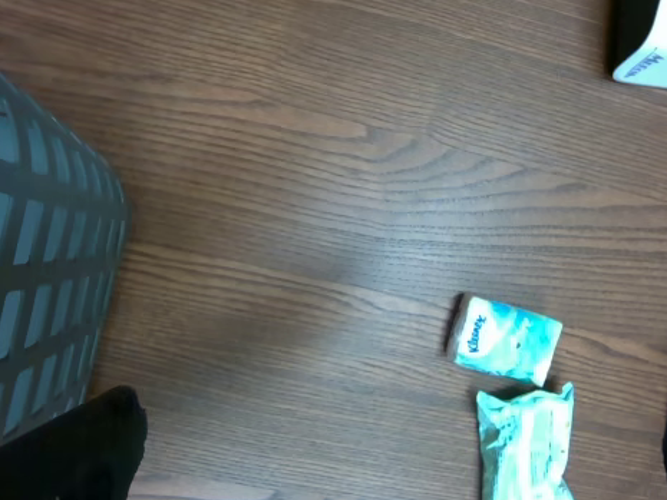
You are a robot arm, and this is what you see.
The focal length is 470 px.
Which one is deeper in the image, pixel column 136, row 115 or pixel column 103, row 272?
Pixel column 136, row 115
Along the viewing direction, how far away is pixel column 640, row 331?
37.0 cm
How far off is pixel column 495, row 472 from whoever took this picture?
34.1 cm
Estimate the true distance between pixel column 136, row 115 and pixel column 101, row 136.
2.9 cm
